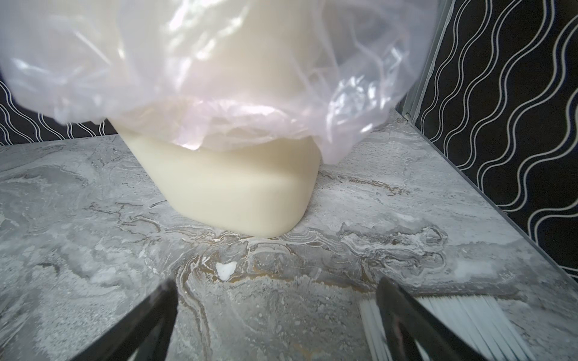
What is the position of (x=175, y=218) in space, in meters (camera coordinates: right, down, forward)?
(-0.130, 0.051, 0.257)

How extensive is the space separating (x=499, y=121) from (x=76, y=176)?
2.130ft

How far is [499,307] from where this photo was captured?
6.22 inches

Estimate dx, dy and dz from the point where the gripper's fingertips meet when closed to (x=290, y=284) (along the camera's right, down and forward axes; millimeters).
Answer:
(12, 43, 92)

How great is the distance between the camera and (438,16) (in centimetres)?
34.7

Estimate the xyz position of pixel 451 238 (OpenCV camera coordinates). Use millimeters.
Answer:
(173, 59, 202)

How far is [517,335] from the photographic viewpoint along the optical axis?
0.477ft

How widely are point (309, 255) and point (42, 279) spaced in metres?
0.284

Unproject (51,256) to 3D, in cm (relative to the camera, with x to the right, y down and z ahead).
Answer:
(-26.4, 8.8, 23.4)

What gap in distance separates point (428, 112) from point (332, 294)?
403 mm

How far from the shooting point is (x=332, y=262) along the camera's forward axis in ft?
0.646

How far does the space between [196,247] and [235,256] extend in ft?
0.158

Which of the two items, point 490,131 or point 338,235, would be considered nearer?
point 338,235

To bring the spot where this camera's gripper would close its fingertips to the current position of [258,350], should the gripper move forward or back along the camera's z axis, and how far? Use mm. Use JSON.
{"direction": "forward", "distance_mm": 60}

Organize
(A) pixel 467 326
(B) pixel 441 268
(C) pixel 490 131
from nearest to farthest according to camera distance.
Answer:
(A) pixel 467 326, (B) pixel 441 268, (C) pixel 490 131

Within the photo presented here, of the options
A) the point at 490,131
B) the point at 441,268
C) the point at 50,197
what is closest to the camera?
the point at 441,268

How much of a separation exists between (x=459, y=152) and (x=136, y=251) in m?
0.491

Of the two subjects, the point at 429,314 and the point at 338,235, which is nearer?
the point at 429,314

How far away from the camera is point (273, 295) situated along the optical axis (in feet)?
0.594

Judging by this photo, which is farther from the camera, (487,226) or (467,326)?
(487,226)

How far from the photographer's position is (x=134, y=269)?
0.700 feet

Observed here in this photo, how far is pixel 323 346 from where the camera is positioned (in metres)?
0.152

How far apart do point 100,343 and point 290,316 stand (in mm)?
139

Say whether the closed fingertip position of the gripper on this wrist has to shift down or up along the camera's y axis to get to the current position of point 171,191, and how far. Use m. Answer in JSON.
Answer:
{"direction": "up", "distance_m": 0.035}

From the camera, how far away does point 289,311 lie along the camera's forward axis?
0.561ft

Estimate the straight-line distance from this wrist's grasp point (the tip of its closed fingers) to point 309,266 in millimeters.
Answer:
111

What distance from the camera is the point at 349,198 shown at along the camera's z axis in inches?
9.95
